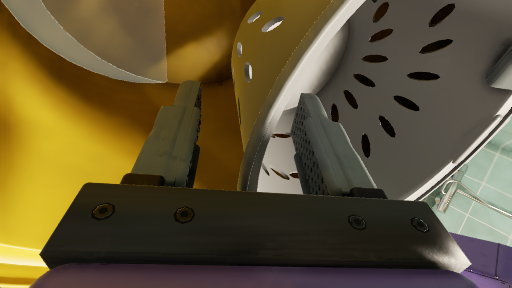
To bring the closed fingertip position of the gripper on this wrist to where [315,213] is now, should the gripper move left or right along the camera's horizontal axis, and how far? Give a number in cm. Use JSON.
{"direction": "right", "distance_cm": 1.9}

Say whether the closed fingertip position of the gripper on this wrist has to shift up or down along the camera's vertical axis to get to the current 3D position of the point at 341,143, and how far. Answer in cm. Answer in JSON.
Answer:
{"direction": "down", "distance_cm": 2.1}

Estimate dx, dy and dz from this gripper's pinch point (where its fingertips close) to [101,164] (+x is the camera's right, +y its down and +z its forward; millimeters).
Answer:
(-111, 36, 40)

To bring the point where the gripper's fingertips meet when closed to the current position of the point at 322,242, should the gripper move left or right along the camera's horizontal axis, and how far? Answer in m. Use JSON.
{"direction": "right", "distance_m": 0.020}

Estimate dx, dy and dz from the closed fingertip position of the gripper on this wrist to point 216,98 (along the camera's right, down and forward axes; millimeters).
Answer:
(-51, -43, 209)

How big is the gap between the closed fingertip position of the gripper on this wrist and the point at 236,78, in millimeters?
35

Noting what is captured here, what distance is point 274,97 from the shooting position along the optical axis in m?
0.082

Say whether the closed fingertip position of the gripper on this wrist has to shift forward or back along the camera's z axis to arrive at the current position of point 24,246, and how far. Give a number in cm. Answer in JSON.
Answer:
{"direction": "back", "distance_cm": 3.2}

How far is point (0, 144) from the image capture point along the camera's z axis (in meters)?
0.139

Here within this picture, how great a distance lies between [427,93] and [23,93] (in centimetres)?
30.9

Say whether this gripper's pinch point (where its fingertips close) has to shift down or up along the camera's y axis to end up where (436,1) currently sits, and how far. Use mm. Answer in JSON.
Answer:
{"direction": "up", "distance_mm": 76}

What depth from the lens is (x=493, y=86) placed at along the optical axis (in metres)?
0.174

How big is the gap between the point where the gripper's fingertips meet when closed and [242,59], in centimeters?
3.4

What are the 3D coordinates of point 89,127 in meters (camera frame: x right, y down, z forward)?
(-0.136, -0.013, 0.210)

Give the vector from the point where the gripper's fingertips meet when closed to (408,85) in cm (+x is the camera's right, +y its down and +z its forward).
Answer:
(14.0, -3.1, 7.8)

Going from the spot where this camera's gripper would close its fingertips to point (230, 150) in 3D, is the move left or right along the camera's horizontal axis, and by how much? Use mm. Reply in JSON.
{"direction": "left", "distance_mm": 24}

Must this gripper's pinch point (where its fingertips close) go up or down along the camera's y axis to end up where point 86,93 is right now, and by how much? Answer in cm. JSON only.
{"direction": "up", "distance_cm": 2.6}

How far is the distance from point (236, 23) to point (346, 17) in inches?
11.99

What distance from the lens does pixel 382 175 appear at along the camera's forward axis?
238 mm
